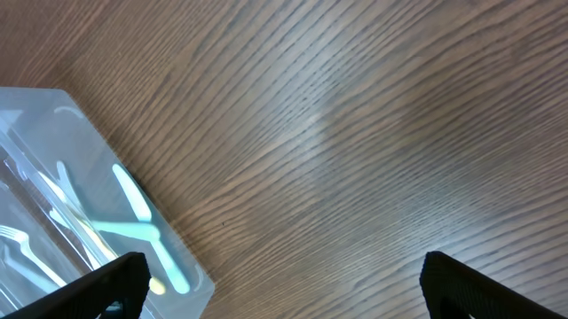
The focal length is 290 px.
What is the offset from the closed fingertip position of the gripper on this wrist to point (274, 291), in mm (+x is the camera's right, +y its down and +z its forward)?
(-8, 118, 232)

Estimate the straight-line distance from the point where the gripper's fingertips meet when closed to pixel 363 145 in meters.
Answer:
0.184

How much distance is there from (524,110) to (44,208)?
0.547 metres

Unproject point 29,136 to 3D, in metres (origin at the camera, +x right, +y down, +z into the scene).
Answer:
(-0.315, -0.028, 0.357)

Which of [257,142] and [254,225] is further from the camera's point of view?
[254,225]

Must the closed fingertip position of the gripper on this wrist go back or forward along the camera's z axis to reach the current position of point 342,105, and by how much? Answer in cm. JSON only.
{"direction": "forward", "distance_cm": 15.7}

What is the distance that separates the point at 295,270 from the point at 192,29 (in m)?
0.266

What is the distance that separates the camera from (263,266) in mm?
321

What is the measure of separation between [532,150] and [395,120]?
0.346 feet

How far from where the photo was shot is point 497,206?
241 millimetres

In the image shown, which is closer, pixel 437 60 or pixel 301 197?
pixel 437 60

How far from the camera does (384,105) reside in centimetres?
24.3

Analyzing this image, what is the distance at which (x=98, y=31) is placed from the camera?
294 mm

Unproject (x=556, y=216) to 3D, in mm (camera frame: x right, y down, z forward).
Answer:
(223, 47, 232)

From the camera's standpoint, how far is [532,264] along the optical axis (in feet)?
0.809

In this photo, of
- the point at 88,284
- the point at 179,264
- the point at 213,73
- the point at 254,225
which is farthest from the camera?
the point at 179,264

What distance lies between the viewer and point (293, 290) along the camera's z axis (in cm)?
32.0

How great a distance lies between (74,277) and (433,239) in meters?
0.476

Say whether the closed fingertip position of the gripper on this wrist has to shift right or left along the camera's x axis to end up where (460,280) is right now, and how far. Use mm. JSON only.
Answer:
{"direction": "right", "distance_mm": 47}

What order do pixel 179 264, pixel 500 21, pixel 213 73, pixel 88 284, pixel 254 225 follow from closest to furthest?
pixel 88 284 → pixel 500 21 → pixel 213 73 → pixel 254 225 → pixel 179 264

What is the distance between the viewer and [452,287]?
7.8cm

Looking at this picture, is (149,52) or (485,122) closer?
(485,122)

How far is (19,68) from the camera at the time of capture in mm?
334

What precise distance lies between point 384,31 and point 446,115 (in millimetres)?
85

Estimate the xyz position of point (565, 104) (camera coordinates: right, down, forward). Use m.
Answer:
(0.209, -0.040, 0.210)

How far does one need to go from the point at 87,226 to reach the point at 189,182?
17.7 cm

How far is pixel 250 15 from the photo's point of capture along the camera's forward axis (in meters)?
0.251
